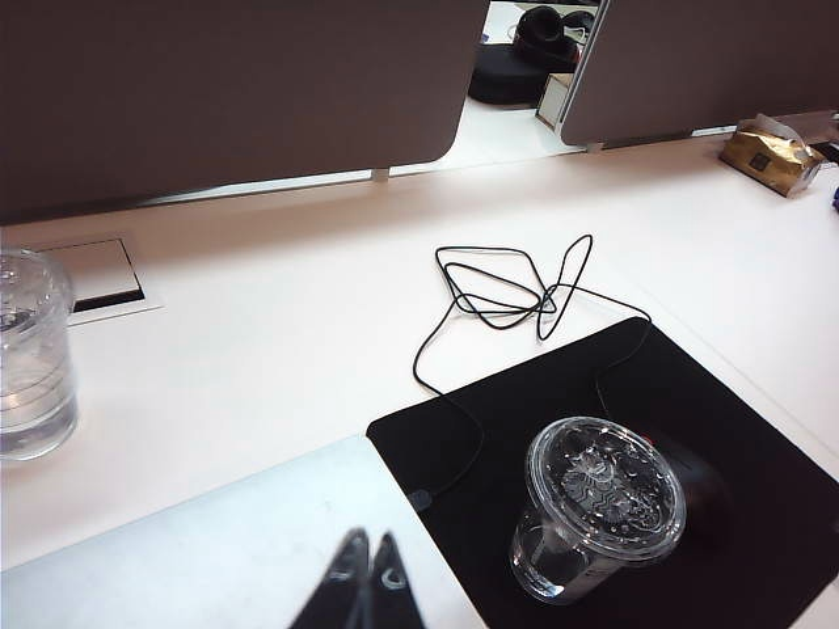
| the cup near (604,511) left-right offset | Right 107 mm. |
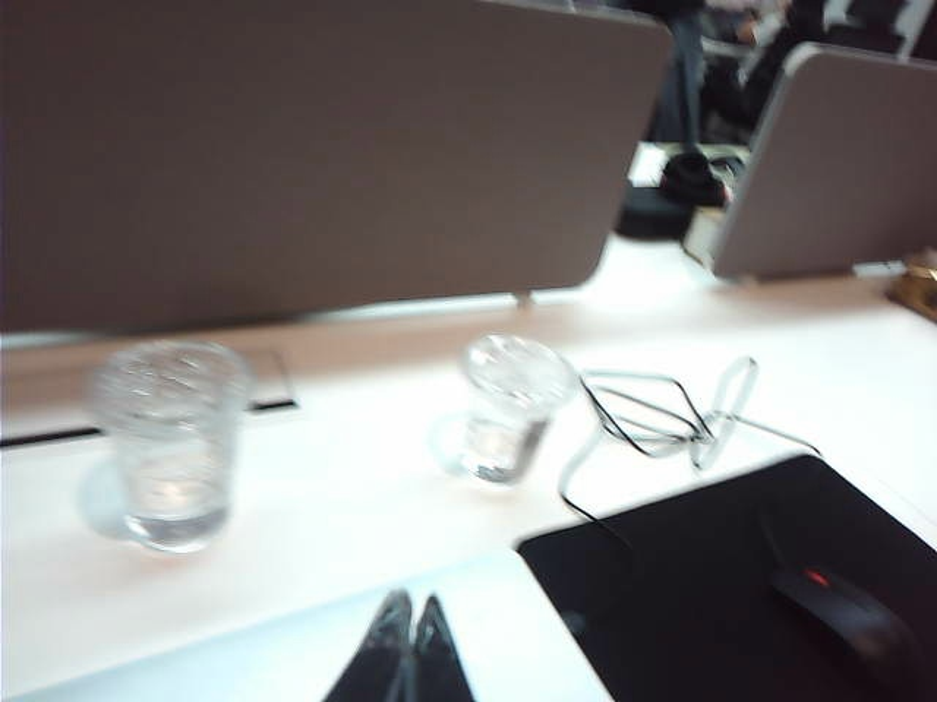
| the cup near (167,398) left-right offset | Left 186 mm. |
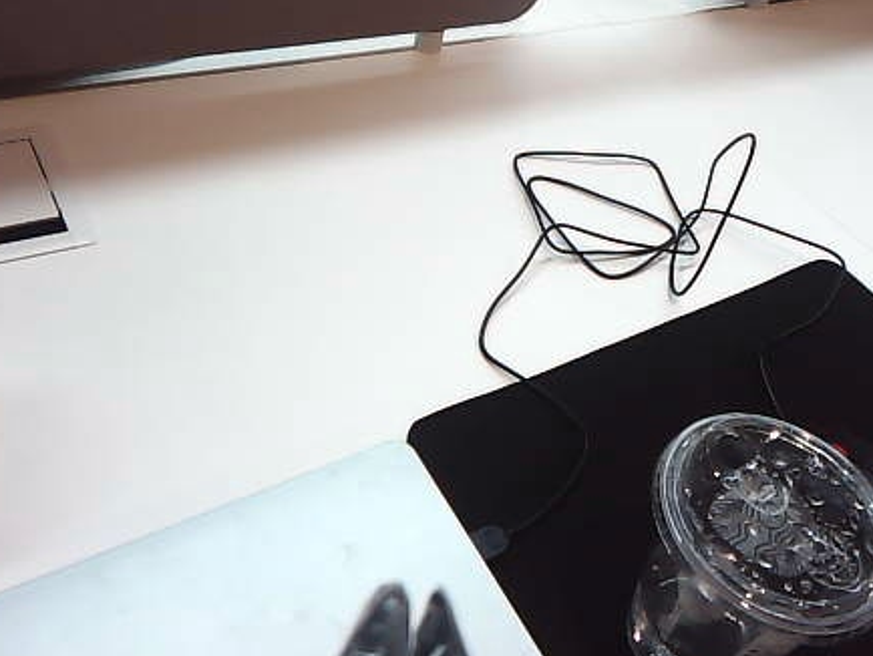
| the cup near (775,552) left-right offset | Right 110 mm. |
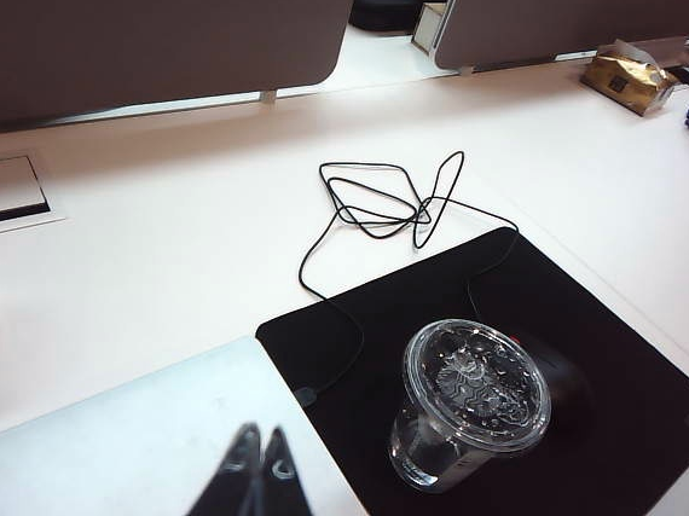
| the cup near (478,404) left-right offset | Right 108 mm. |
